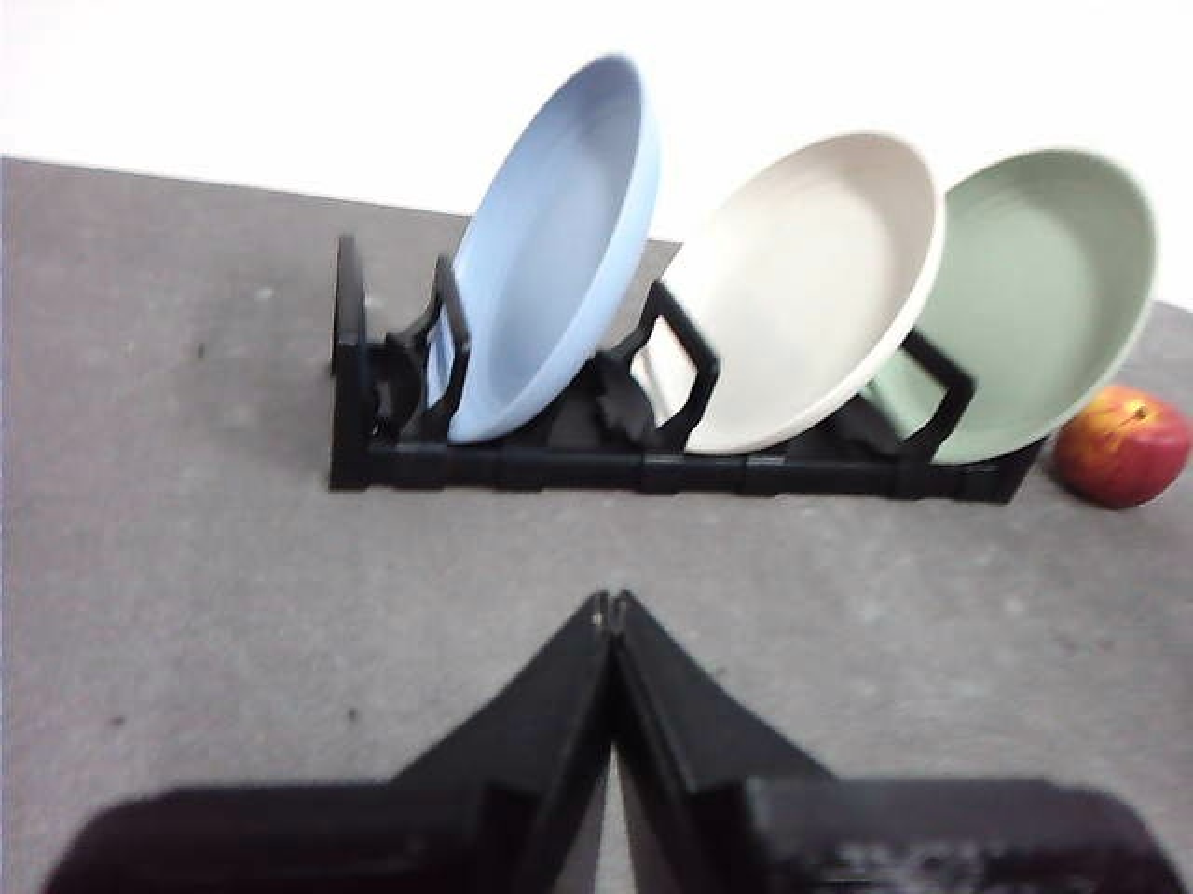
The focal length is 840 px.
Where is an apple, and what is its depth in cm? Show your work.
Pixel: (1121, 451)
Edges: (1096, 499), (1150, 393)
Size in pixels = √((1150 − 1096)² + (499 − 393)²) = 119 px
True size ≈ 7.6 cm
Depth = focal length × true size / size in pixels = 840 × 7.6 / 119 = 53.6 cm
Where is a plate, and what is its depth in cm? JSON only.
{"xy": [552, 243], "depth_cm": 44.5}
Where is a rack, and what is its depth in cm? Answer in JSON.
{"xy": [599, 438], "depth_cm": 47.1}
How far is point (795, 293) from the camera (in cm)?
47.7
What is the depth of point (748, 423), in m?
0.443
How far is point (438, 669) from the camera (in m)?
0.318
